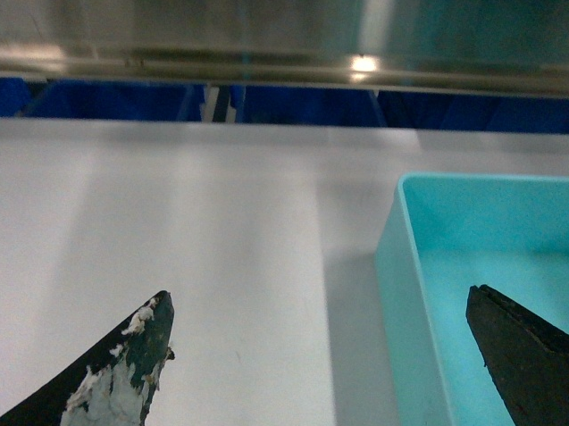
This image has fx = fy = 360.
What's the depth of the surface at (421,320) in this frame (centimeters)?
Maybe 19.5 cm.
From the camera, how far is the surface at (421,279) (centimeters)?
Maybe 19.7 cm.
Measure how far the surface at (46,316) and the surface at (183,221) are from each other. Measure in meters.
roughly 0.130 m
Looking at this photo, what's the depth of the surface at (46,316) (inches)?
That's 11.2 in.
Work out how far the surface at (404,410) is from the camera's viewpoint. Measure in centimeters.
Somewhere near 23.7 cm.
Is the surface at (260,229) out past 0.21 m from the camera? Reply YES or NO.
YES.
